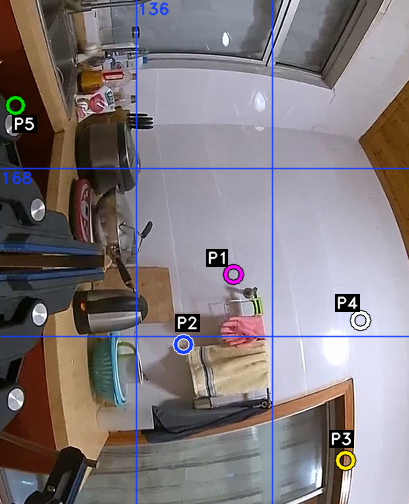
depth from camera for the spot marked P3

Approximately 111.8 cm.

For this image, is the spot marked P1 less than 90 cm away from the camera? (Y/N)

N.

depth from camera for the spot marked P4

Approximately 142.1 cm.

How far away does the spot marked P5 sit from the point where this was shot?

Approximately 62.2 cm.

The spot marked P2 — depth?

Approximately 118.6 cm.

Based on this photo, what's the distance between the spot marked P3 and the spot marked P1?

Approximately 135.0 cm.

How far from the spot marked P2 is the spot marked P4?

Approximately 107.1 cm.

